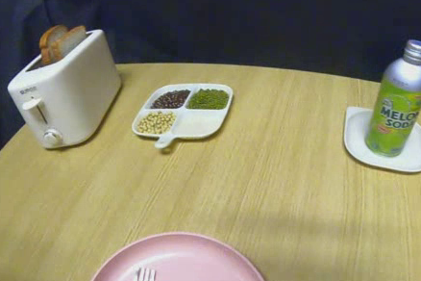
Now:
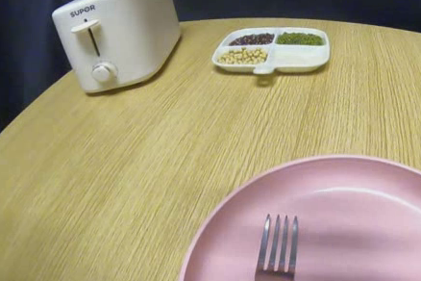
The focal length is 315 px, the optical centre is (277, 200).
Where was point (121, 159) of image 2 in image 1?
[62, 215]
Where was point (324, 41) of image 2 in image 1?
[226, 103]
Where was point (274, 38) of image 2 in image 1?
[188, 97]
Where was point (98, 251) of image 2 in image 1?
[48, 280]
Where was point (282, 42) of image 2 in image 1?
[191, 105]
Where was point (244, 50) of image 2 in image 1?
[159, 114]
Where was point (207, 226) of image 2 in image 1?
[98, 276]
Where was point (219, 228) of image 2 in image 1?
[105, 278]
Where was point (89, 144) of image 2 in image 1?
[44, 199]
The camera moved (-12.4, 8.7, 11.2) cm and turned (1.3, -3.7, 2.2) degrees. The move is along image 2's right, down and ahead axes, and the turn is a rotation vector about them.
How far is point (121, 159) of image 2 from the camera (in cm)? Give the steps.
Match in image 1: (62, 215)
Lens distortion: too large to triangulate
Depth: about 26.9 cm
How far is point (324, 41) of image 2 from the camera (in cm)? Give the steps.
Match in image 1: (226, 103)
Lens distortion: too large to triangulate
Depth: about 39.8 cm
